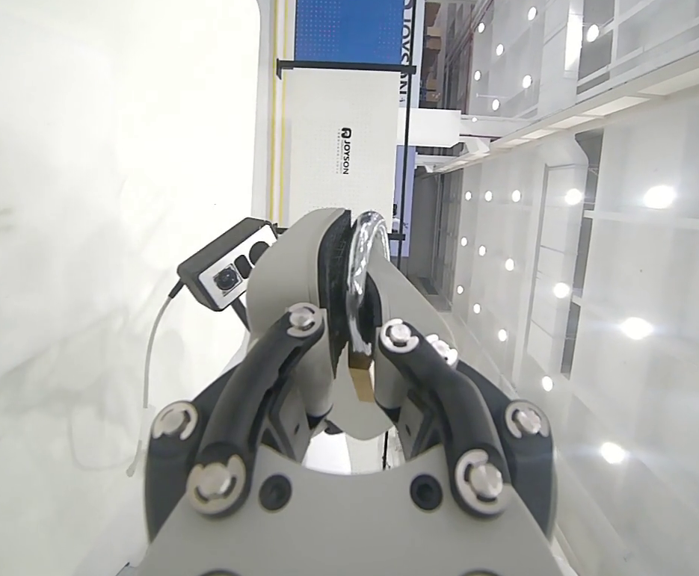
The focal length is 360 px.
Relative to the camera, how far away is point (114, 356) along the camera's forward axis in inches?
12.50

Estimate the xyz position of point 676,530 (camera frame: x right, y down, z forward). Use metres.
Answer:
(4.064, 3.064, 4.306)

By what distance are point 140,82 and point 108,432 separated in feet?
1.002

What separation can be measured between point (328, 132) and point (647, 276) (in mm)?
4590

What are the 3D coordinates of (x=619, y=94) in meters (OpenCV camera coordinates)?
(3.579, -2.534, 4.224)

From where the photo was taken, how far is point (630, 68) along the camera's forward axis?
4.104 m

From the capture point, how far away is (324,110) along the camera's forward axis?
2.923 metres

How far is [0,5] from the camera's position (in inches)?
6.22

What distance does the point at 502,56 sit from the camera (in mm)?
5819

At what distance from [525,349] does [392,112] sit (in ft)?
18.234

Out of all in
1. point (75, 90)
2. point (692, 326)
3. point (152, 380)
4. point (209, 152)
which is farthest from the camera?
point (692, 326)

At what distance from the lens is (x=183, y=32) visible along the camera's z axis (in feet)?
1.077

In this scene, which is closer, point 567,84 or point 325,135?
point 325,135

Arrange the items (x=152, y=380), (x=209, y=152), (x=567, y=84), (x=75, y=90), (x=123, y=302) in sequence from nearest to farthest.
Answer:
(x=75, y=90) → (x=123, y=302) → (x=152, y=380) → (x=209, y=152) → (x=567, y=84)

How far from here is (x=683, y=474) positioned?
420.6cm

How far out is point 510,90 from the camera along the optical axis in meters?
5.747

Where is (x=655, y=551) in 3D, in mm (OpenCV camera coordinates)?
(4018, 3509, 4591)

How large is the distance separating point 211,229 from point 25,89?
29.6cm

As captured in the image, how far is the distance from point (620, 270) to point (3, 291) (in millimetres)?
6216

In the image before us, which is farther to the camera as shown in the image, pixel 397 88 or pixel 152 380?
pixel 397 88

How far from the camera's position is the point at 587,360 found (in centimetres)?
554.0

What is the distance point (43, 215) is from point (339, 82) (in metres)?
3.130

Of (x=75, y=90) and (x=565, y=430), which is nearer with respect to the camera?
(x=75, y=90)
